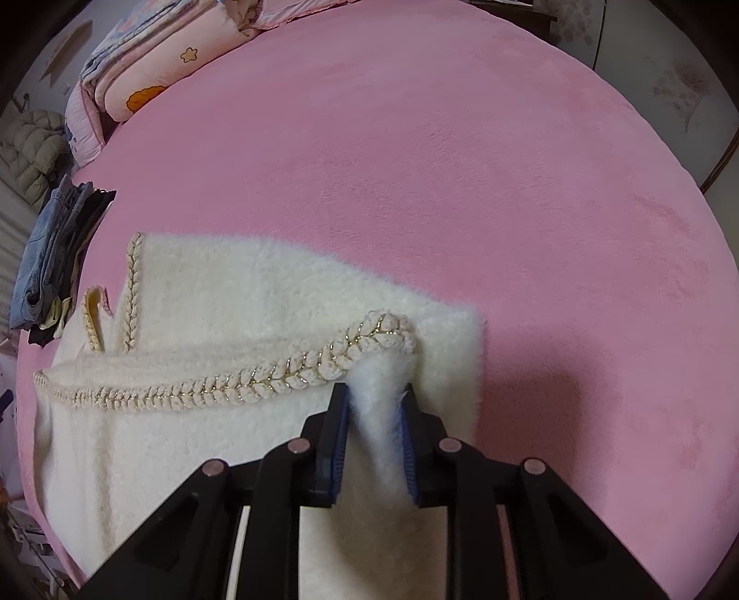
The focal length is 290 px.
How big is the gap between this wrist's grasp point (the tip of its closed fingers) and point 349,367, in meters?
0.02

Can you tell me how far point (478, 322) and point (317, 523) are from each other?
123 mm

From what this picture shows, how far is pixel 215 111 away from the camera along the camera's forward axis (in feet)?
1.04

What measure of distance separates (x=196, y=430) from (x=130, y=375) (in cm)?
8.1

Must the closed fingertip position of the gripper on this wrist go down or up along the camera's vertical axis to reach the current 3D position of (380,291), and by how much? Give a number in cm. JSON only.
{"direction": "up", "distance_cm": 5.1}

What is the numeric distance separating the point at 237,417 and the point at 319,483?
83 millimetres

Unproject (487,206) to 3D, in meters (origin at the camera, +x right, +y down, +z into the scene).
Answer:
(0.075, -0.071, 0.159)

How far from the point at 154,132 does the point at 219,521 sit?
0.70 meters

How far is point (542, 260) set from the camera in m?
0.14

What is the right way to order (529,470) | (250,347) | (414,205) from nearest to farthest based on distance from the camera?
(529,470), (250,347), (414,205)

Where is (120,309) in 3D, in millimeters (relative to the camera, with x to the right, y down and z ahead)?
(-204, -8, 172)

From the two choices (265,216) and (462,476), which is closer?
(462,476)

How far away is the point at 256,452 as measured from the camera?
123mm

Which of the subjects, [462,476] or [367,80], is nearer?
[462,476]

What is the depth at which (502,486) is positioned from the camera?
6.4 centimetres

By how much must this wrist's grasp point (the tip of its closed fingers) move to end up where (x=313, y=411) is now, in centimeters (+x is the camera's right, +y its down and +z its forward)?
(-2.6, 0.7, -0.2)

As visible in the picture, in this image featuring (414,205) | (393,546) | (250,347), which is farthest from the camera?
(414,205)

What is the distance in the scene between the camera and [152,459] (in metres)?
0.13

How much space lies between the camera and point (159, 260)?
17.6cm

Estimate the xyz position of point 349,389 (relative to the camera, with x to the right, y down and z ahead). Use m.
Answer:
(-0.008, 0.032, 0.127)

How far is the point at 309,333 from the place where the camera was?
14.2 centimetres

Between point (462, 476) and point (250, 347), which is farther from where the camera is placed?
point (250, 347)

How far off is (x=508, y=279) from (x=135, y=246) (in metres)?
0.28

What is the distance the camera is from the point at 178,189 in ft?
0.82

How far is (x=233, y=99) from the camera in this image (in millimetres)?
317

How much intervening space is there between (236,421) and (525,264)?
176mm

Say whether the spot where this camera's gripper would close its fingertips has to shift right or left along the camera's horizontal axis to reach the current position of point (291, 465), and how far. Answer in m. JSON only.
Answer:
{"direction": "left", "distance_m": 0.022}
